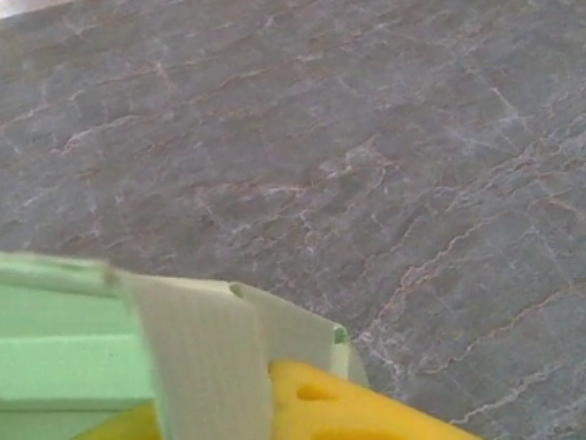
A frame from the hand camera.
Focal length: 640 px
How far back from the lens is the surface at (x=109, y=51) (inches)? Close to 14 in.
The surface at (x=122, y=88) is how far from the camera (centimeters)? Close to 33 cm.
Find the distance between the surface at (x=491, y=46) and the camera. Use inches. 12 in from the camera.
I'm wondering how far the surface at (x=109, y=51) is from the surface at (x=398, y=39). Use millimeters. I get 167 mm.
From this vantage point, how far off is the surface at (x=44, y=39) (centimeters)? 38 cm from the camera.
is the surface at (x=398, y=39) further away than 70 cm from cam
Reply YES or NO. NO
